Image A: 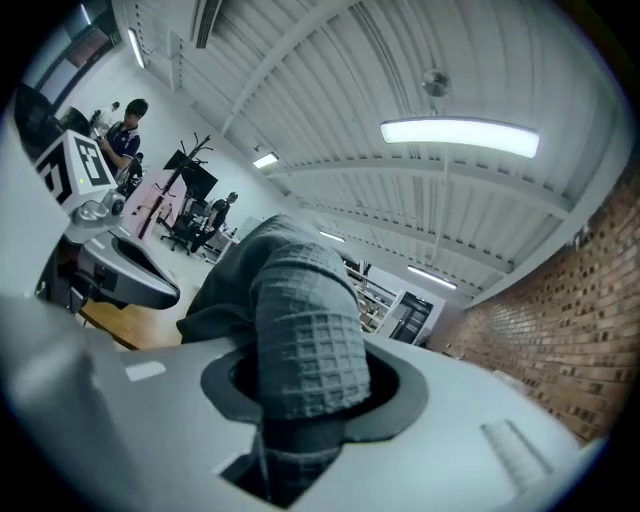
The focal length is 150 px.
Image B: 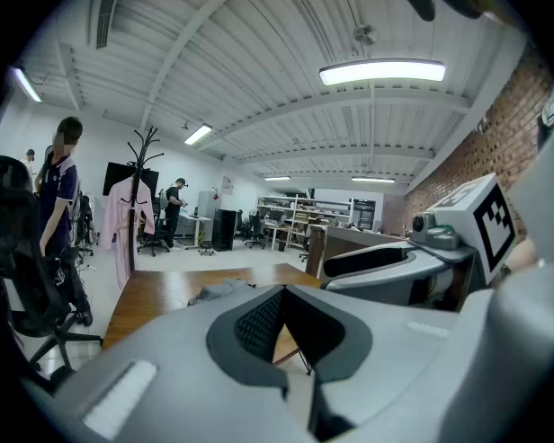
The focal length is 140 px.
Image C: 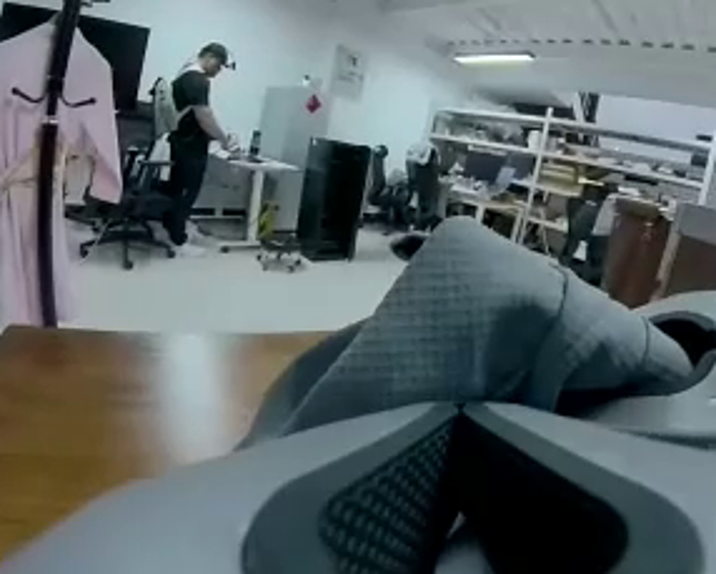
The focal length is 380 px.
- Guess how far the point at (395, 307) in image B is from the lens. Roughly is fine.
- Around 52 millimeters.
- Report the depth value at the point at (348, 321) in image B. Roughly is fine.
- Around 53 millimeters.
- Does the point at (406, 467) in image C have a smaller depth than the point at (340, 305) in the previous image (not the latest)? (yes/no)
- No.
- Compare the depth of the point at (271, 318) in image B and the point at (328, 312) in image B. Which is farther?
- The point at (271, 318) in image B.
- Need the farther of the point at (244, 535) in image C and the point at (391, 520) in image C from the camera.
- The point at (391, 520) in image C.
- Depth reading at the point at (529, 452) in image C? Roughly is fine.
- Around 76 millimeters.
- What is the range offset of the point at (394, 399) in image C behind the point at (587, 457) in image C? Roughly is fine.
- Around 64 millimeters.
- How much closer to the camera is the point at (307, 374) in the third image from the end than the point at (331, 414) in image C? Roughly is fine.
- 84 millimeters.
